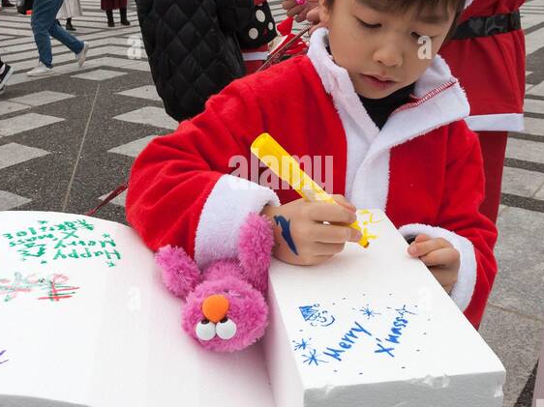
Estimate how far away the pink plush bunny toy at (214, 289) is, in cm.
94.4
